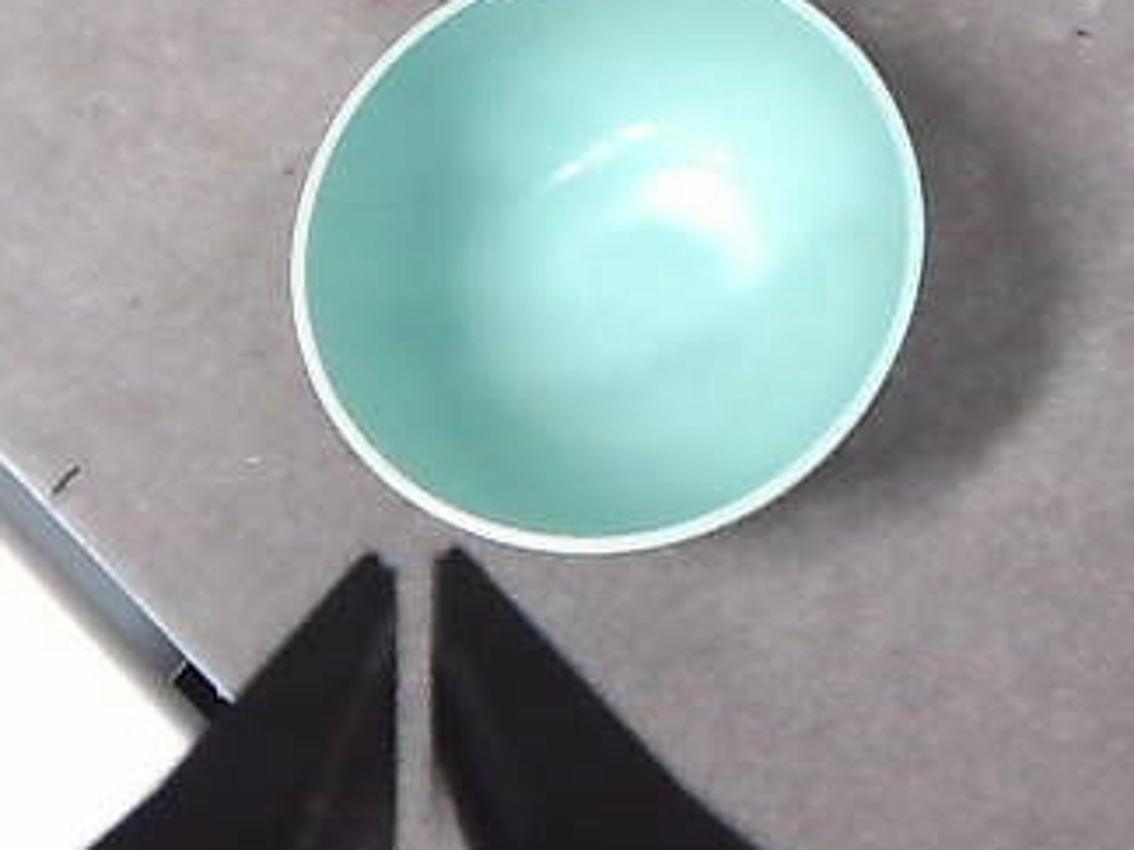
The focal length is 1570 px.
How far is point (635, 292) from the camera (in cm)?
34.9
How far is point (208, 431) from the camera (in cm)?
37.0
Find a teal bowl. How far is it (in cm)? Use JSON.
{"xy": [614, 250], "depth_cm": 35.4}
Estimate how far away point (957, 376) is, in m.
0.32
